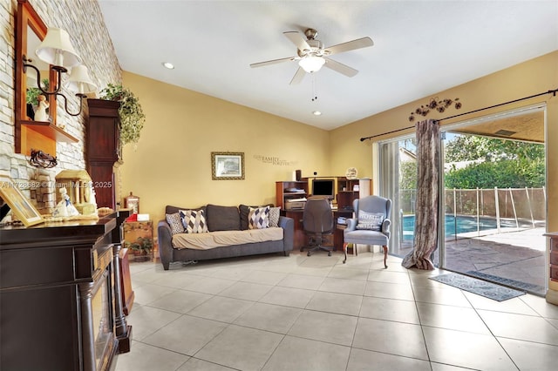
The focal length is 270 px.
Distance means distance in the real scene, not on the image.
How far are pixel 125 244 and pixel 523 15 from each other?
5.58m

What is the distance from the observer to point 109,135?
259 cm

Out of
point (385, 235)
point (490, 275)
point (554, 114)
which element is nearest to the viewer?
point (554, 114)

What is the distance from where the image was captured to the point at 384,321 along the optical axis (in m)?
2.42

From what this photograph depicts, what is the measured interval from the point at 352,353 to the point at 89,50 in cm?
367

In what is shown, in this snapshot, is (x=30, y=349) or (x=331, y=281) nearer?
(x=30, y=349)

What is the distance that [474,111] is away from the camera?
3.40m

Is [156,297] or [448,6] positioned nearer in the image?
[448,6]

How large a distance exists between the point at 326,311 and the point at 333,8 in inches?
112

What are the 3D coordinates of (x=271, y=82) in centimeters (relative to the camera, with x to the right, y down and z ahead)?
(-12, -161, 418)

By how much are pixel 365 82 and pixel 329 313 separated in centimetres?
305

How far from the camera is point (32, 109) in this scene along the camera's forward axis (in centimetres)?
154

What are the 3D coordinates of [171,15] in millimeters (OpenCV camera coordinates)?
(-1191, -1885, 2961)

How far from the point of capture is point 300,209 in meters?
5.35

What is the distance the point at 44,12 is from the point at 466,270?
5125mm

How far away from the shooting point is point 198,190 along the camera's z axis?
17.0 feet

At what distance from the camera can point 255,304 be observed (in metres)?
2.81

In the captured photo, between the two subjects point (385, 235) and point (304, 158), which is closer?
point (385, 235)

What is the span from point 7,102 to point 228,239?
3324mm

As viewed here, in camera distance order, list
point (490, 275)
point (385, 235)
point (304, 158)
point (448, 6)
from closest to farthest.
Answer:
point (448, 6)
point (490, 275)
point (385, 235)
point (304, 158)

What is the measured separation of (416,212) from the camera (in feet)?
13.3

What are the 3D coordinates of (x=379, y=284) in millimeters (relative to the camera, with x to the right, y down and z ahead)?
(1266, 1244, 3365)

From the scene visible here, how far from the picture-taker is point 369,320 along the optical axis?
96.5 inches
